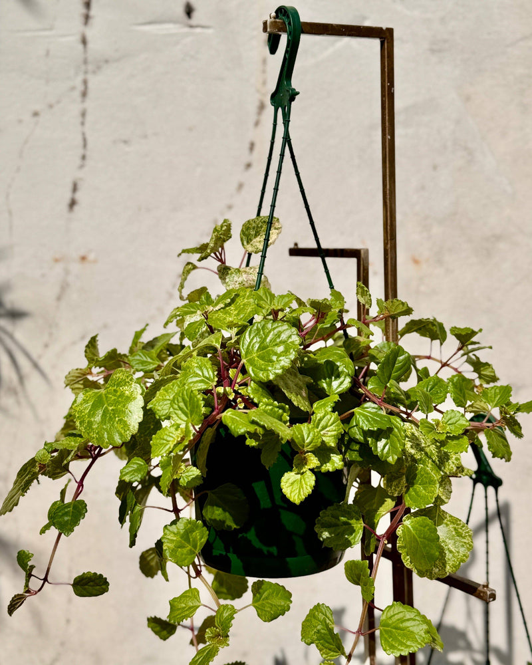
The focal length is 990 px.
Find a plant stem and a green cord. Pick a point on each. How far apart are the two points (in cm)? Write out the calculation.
Plant stem: at (374, 575), depth ≈ 113.7 cm
Green cord: at (274, 193), depth ≈ 122.9 cm
Offset in the image plane ≈ 46.8 cm
Depth offset = 122.9 - 113.7 = 9.2 cm
Total distance = sqrt(offset in the image plane^2 + depth offset^2) = sqrt(46.8^2 + 9.2^2) = 47.7 cm
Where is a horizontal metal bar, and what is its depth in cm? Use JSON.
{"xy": [327, 29], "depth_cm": 134.2}
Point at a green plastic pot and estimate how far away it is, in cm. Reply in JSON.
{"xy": [268, 515], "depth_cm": 115.6}
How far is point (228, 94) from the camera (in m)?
1.74
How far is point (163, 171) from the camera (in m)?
1.73
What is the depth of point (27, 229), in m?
1.68
